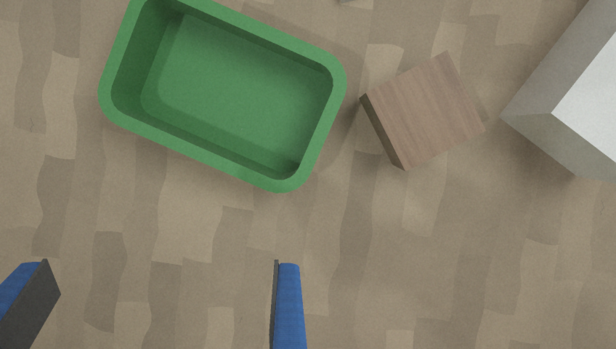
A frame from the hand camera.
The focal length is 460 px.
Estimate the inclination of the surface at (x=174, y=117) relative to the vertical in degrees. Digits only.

90

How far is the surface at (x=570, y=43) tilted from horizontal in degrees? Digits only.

90

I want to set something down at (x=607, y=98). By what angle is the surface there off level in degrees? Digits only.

0

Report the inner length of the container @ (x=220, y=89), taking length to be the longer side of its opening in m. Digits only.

0.097

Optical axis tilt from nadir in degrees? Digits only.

6

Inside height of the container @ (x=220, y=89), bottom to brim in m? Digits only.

0.036

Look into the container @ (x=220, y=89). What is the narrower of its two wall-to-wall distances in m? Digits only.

0.059

